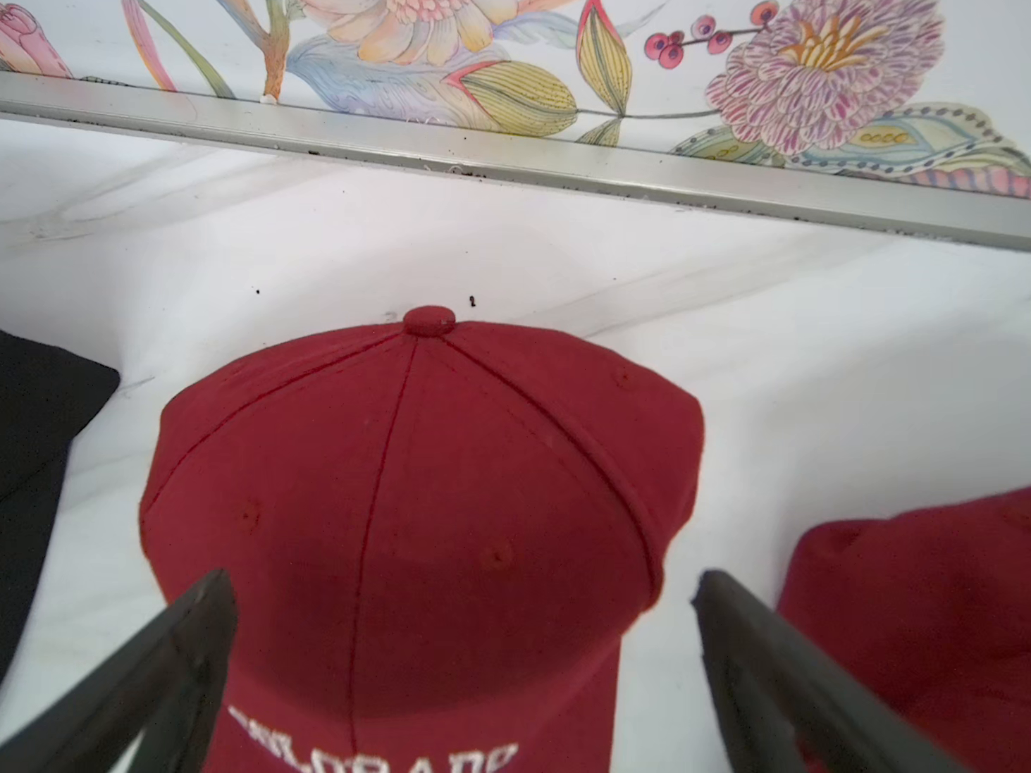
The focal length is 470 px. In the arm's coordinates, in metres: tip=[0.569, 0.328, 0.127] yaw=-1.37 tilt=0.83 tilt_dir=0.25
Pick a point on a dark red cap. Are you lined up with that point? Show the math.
Dark red cap: at (984, 607)
Spot straight below the gripper: (467, 598)
Offset right in the picture ≈ 0.142 m
Offset up in the picture ≈ -0.003 m
Picture right, in the arm's axes = (cos(yaw), sin(yaw)) = (cos(-1.37), sin(-1.37)) = (0.199, -0.980)
Picture up, in the arm's axes = (-sin(yaw), cos(yaw)) = (0.980, 0.199)
Move = offset right * picture right + offset up * picture up = 0.142 * (0.199, -0.980) + (-0.003) * (0.980, 0.199) = (0.025, -0.140) m
Goal = tip + move = (0.569, 0.328) + (0.025, -0.140) = (0.594, 0.188) m
Length of the move = sqrt(0.025^2 + (-0.140)^2) = 0.142 m
Lined up (within 0.02 m)? 0.142 >= 0.02, so no
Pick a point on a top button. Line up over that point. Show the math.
Top button: at (430, 322)
Spot straight below the gripper: (467, 598)
Offset right in the picture ≈ -0.012 m
Offset up in the picture ≈ 0.066 m
Picture right, in the arm's axes = (cos(yaw), sin(yaw)) = (cos(-1.37), sin(-1.37)) = (0.199, -0.980)
Picture up, in the arm's axes = (-sin(yaw), cos(yaw)) = (0.980, 0.199)
Move = offset right * picture right + offset up * picture up = -0.012 * (0.199, -0.980) + 0.066 * (0.980, 0.199) = (0.062, 0.025) m
Goal = tip + move = (0.569, 0.328) + (0.062, 0.025) = (0.631, 0.353) m
Length of the move = sqrt(0.062^2 + 0.025^2) = 0.067 m
Already lined up (within 0.02 m)? 0.067 >= 0.02, so no
